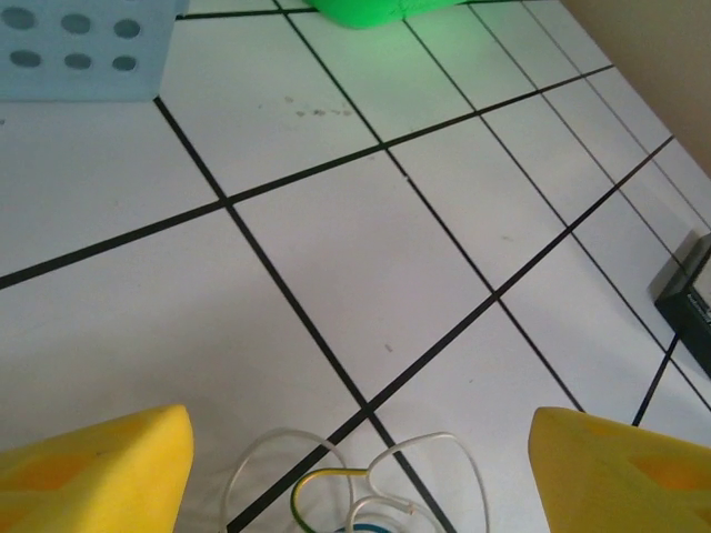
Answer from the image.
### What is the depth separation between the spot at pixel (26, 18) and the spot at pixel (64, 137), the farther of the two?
Roughly 3.1 centimetres farther from the camera.

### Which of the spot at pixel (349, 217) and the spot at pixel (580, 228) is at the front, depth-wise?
The spot at pixel (349, 217) is closer.

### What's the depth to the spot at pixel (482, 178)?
That's 26.9 centimetres.

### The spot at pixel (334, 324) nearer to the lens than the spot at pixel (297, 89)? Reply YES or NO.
YES

